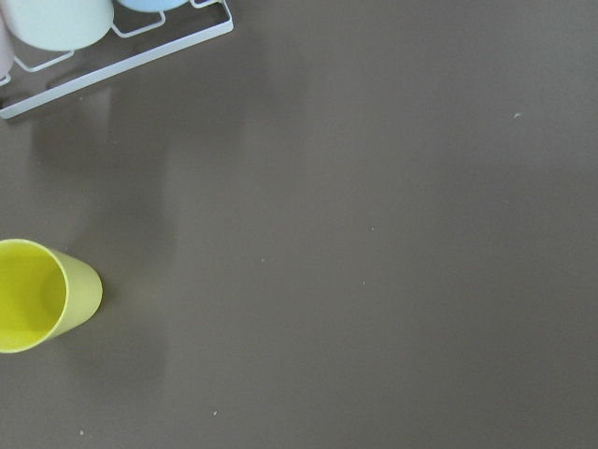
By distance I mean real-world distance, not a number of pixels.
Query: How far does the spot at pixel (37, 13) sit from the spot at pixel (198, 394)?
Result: 11.8 in
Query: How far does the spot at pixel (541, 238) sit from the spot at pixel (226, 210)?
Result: 11.1 in
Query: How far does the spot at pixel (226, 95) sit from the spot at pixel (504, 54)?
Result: 10.4 in
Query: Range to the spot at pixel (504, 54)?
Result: 16.2 in
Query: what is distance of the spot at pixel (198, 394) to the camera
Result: 14.2 in
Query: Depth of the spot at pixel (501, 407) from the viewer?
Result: 14.5 in
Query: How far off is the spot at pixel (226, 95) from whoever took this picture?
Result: 15.6 in
